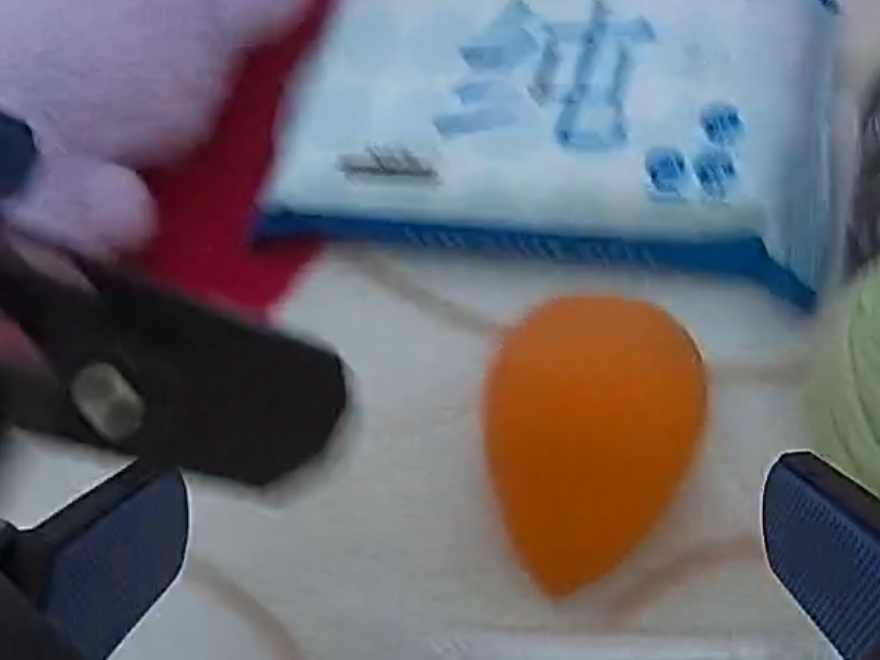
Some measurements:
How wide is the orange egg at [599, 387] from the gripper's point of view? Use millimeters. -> 37 mm
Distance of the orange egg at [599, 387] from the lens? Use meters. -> 0.177 m
